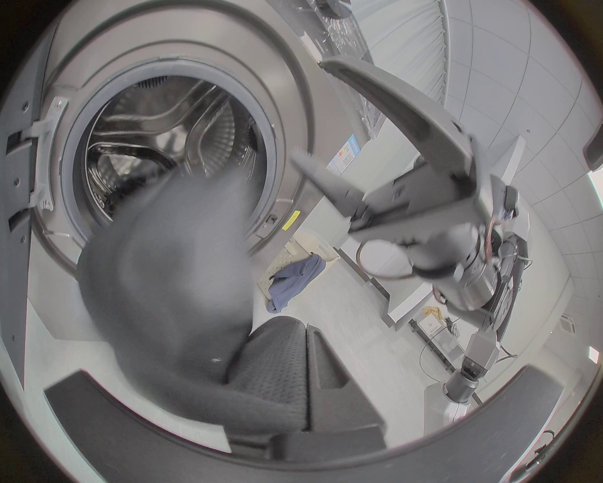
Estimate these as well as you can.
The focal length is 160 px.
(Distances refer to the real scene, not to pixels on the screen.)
As the crow flies, pixel (x=253, y=197) to pixel (x=355, y=284) is 1.977 m.
Relative to the camera, pixel (x=205, y=120) sits at a depth of 0.329 m.
Compared with pixel (x=253, y=197), pixel (x=355, y=284) is farther from the lens by 1.694 m.
From the viewpoint of this photo, pixel (x=169, y=131) is 0.288 m away.
Of the two, pixel (x=183, y=120) and pixel (x=391, y=235), the one nearest the camera is pixel (x=391, y=235).
Seen from the camera, pixel (x=393, y=360) lies at a depth of 1.060 m.
The direct distance between pixel (x=169, y=131) and pixel (x=391, y=235) works out to 0.511 m.
